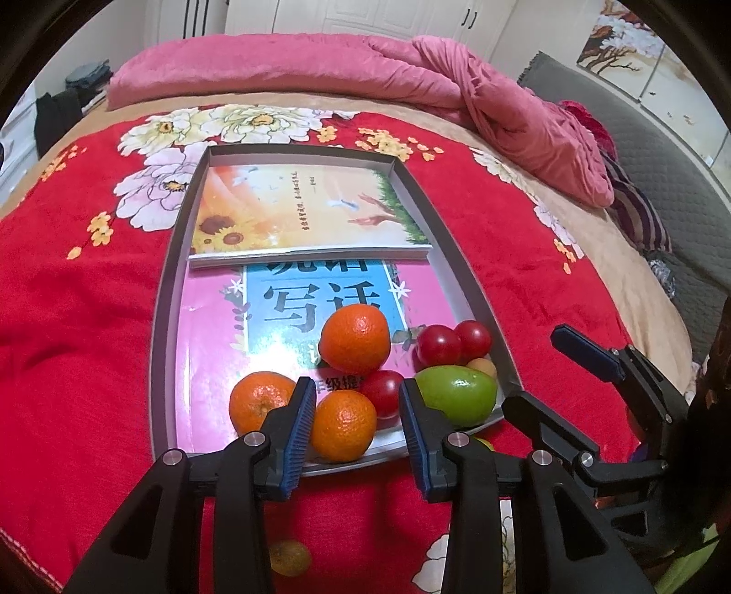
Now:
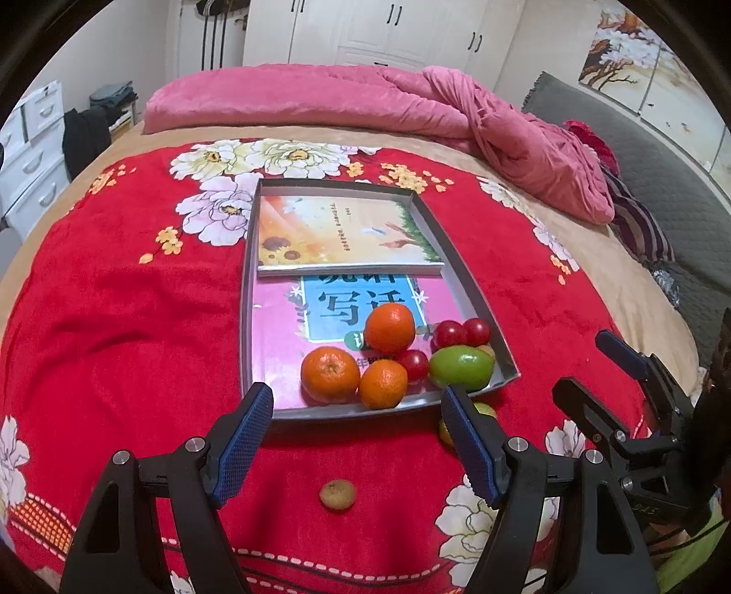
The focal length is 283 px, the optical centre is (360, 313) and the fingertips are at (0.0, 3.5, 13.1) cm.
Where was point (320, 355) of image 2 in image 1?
[252, 387]
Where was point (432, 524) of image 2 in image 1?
[409, 582]
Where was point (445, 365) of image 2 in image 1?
[432, 394]
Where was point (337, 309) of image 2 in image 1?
[287, 309]
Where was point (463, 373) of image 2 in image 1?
[457, 407]
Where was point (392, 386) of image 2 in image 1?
[351, 436]
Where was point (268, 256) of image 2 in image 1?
[203, 241]
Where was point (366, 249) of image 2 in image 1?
[331, 228]
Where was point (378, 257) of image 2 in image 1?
[347, 238]
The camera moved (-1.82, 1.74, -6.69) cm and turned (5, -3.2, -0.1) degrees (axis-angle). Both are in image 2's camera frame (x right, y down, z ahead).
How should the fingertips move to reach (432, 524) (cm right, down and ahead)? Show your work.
Same point in image 1: (409, 582)
Lens distortion: too large to triangulate
Depth ~ 16.3 cm
Right of the camera ~ 5.5 cm
Down from the camera ~ 15.9 cm
From the fingertips = (right, down, depth) - fingertips = (5.5, 15.9, 16.3) - (0.0, 3.5, 13.1) = (5.5, 12.4, 3.2) cm
If I closed now, would that point be between the fingertips? no
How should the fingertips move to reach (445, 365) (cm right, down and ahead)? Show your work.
Same point in image 1: (432, 394)
Lens distortion: small
Corrected for the turn = (432, 394) rotated by (-5, 3.2, 0.1) degrees = (451, 423)
Parallax in y = 423 - 365 = 58 px
Pixels from centre = 423 - 313 = 110 px
Depth = (focal length * move down - pixels from centre * move ahead) / parallax = (283 * 1.74 - 110 * (-6.69)) / 58 = (492.42 - (-735.9)) / 58 = 1228.32 / 58 = 21.2 cm
Right of the camera ~ 6.7 cm
Down from the camera ~ 4.1 cm
From the fingertips = (right, down, depth) - fingertips = (6.7, 4.1, 21.2) - (0.0, 3.5, 13.1) = (6.7, 0.6, 8.1) cm
If I closed now, would that point be between the fingertips? no
